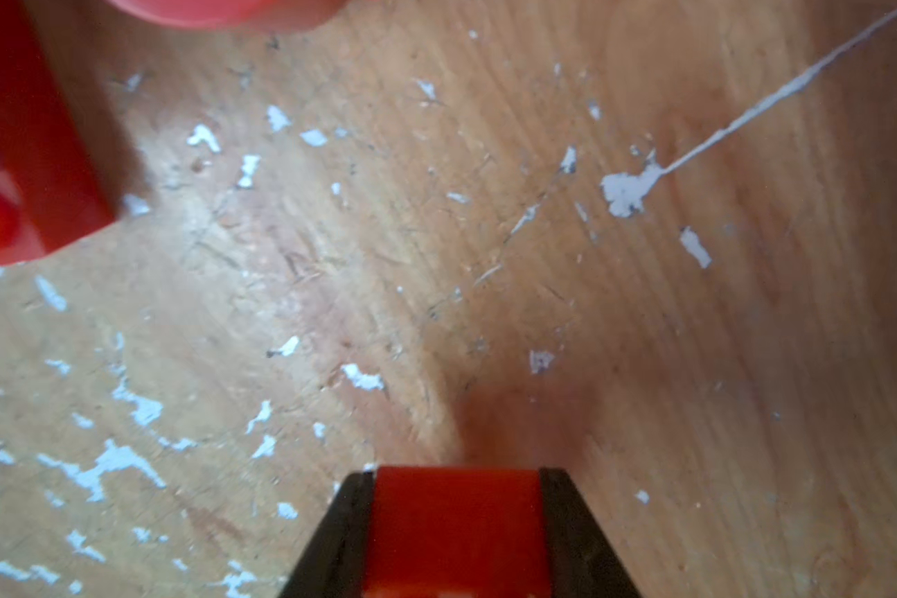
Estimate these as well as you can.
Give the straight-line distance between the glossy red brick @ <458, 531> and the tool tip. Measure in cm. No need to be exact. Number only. 2
